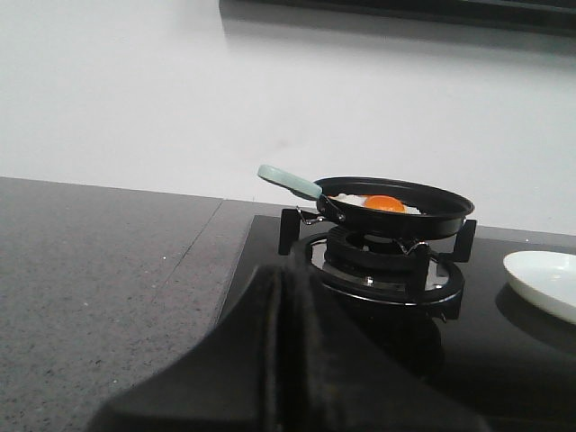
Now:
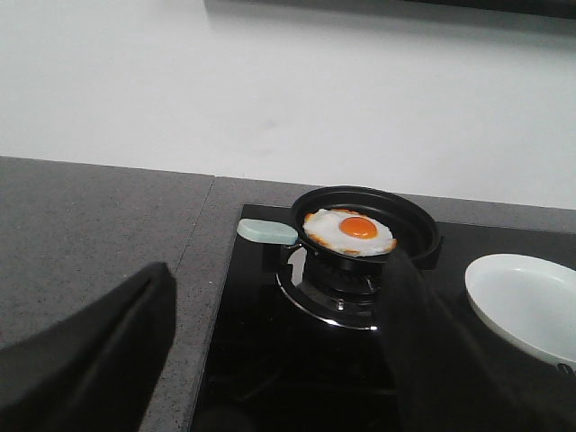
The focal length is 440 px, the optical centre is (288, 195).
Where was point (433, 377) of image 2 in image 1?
on the gripper
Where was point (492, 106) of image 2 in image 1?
[506, 125]
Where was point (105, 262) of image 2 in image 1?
[104, 248]
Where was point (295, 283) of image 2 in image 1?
[316, 265]
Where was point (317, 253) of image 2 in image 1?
[342, 216]
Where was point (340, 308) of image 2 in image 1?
[370, 284]
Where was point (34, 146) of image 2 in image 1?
[39, 166]
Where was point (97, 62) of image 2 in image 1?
[113, 79]
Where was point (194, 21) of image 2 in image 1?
[211, 39]
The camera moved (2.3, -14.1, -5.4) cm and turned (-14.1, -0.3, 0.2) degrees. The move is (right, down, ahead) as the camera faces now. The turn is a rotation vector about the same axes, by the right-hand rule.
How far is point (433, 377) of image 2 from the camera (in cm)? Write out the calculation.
Same point in image 1: it moves with the camera, so can't triangulate
Estimated depth ≈ 8.8 cm
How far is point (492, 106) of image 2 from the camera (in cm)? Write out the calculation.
Same point in image 1: (506, 125)
Lens distortion: small
Without the rotation = (506, 125) rotated by (14.1, 0.3, -0.2) degrees = (525, 6)
Parallax in y = 6 − 106 = -100 px
Pixels from centre = 6 − 195 = -189 px
Depth = (focal length × move down − pixels from centre × move ahead) ÷ parallax = (440 × (-14.1) − (-189) × (-5.4)) ÷ (-100) = (-6204 − 1020.6) ÷ (-100) = -7224.6 ÷ (-100) = 72.2 cm
